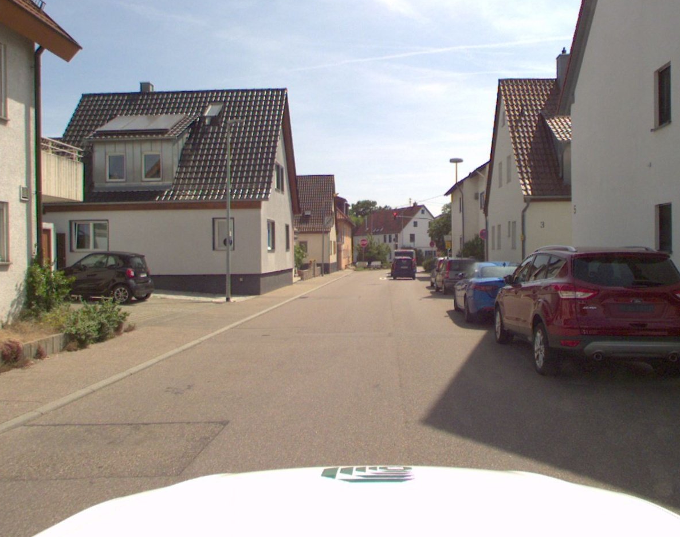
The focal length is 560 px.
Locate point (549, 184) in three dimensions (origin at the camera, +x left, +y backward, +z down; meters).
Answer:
(-8.22, -21.47, -3.28)

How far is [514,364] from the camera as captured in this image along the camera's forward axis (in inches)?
307

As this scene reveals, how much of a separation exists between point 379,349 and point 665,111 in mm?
7817

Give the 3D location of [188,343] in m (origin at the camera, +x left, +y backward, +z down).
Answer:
(2.84, -10.54, 1.37)

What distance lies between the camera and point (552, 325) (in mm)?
6778

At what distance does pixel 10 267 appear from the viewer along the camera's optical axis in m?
9.85

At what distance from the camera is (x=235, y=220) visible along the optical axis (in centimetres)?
2312

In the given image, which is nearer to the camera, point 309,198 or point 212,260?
point 212,260

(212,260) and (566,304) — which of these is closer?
(566,304)

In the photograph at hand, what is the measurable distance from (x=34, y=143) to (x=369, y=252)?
62.8 m

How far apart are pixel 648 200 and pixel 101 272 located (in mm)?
14909

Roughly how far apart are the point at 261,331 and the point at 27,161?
5.51 m

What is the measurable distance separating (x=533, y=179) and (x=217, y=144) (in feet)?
45.0

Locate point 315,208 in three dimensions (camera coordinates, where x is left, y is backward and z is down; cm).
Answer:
(229, -5305, -572)

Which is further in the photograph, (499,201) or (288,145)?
(288,145)

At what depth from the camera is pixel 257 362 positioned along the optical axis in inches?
334

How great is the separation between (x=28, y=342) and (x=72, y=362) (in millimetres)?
705

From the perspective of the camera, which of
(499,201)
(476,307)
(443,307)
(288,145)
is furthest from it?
(288,145)

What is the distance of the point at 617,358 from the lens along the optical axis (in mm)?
7022

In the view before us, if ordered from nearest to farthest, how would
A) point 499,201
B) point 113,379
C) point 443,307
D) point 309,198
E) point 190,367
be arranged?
point 113,379
point 190,367
point 443,307
point 499,201
point 309,198

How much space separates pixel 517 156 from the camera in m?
22.6

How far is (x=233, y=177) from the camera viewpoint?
23826mm

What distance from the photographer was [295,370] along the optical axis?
7750mm
